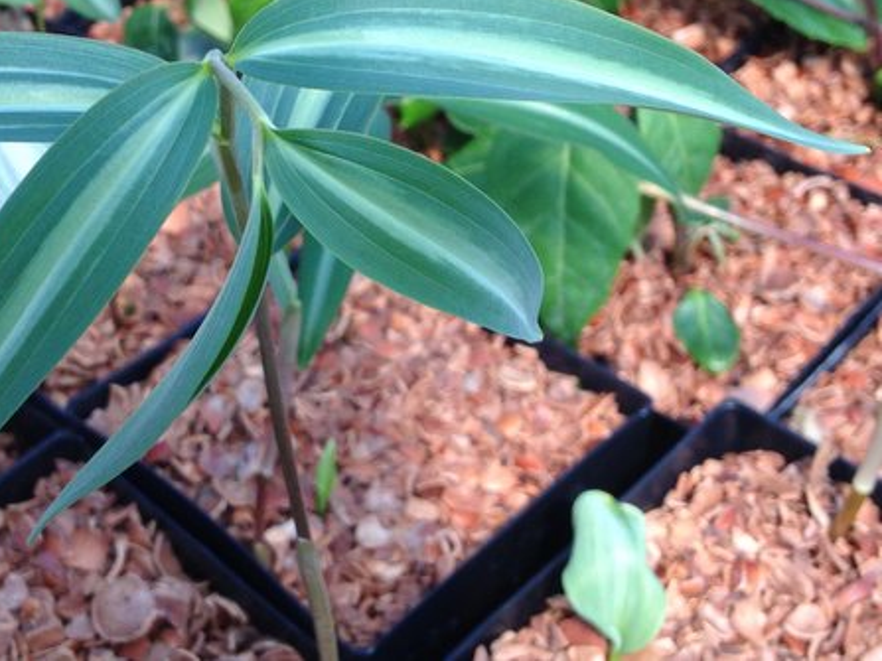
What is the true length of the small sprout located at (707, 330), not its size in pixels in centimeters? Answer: 2.4 centimeters
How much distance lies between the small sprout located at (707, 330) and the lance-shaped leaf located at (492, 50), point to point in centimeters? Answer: 26.2 centimeters
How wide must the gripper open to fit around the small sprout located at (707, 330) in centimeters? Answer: 1.6 centimeters
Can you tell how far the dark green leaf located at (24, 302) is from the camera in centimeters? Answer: 31.4 centimeters
